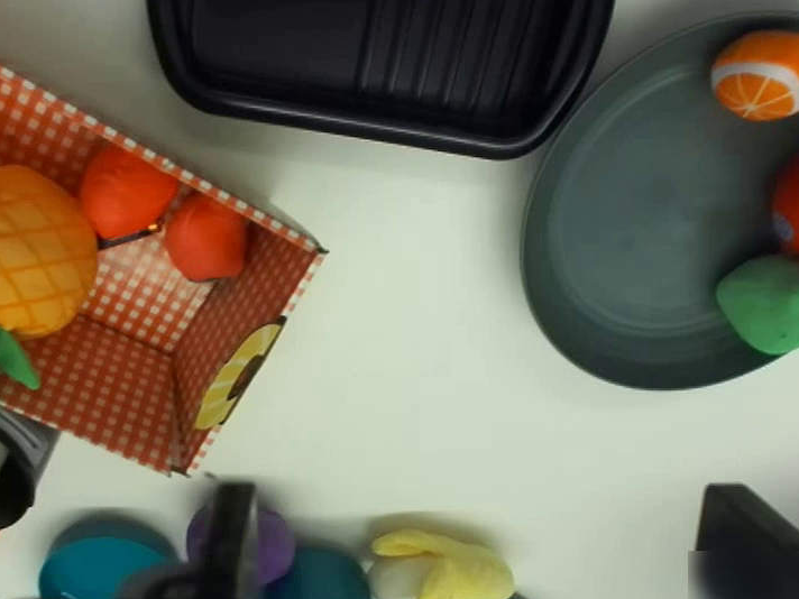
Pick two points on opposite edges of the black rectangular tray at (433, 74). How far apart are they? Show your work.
True span ≈ 24.0 cm
Edge pixels: (168, 79), (586, 79)
Span in the image = 586 - 168 = 418 px
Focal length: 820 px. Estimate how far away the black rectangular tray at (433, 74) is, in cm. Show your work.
Depth = focal length × true span / span in the image = 820 × 24.0 / 418 = 47.1 cm
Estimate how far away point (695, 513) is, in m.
0.707
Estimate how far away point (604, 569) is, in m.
0.739
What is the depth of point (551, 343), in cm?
55.9
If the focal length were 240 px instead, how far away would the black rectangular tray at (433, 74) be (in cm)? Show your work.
Depth = focal length × true span / span in the image = 240 × 24.0 / 418 = 13.8 cm
